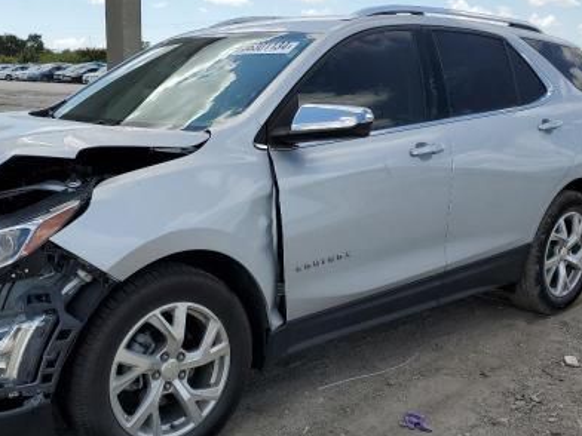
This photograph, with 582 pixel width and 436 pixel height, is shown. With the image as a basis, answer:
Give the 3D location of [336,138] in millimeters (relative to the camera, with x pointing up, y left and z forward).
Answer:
(340, -191, 3352)

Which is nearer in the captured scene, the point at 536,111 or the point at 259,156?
the point at 259,156

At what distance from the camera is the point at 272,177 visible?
128 inches

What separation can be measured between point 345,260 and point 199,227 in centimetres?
85

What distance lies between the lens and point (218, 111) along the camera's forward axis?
339 cm

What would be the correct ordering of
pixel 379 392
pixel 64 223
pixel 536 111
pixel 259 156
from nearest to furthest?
pixel 64 223 → pixel 259 156 → pixel 379 392 → pixel 536 111

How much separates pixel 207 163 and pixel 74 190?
548 mm

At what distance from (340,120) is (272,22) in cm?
110

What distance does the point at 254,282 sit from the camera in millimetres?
3184

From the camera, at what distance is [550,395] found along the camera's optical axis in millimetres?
3915

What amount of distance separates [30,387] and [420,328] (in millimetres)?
2734

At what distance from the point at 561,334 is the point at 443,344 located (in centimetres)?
77

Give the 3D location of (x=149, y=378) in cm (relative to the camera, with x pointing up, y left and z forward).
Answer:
(-62, 54, 292)

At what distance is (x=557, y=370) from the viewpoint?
13.9 ft

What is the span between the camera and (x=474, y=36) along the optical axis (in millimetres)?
4445

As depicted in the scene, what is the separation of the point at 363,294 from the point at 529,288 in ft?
5.31

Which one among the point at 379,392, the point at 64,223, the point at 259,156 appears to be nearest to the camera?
the point at 64,223

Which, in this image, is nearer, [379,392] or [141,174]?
[141,174]

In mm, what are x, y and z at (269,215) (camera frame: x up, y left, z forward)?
(9, 91, 3211)

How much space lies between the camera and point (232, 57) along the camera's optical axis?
3.77 meters

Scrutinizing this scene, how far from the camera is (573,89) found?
16.5ft

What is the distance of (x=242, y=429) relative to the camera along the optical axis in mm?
3418
